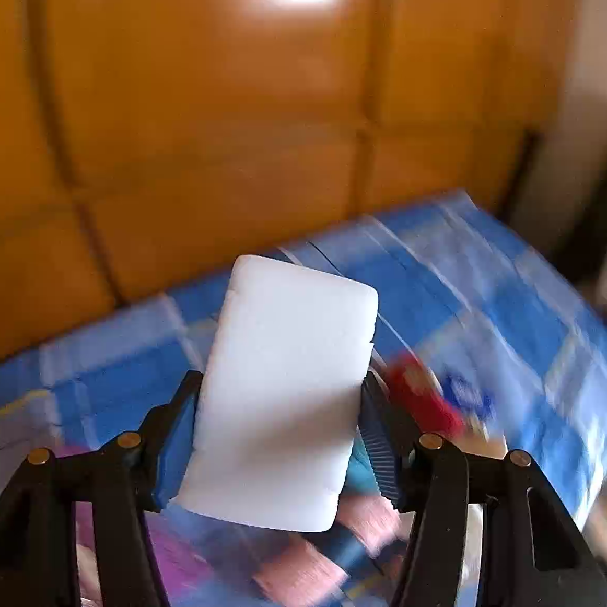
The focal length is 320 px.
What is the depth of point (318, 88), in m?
0.324
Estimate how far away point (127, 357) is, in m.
0.320
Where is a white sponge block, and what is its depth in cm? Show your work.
Position in the image: (287, 388)
Edge pixels: (202, 379), (358, 415)
Span in the image = sqrt((358 - 202)^2 + (415 - 379)^2) = 160 px
Actual span ≈ 5.8 cm
Depth = focal length * actual span / span in the image = 320 * 5.8 / 160 = 11.6 cm
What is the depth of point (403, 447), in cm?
7.5
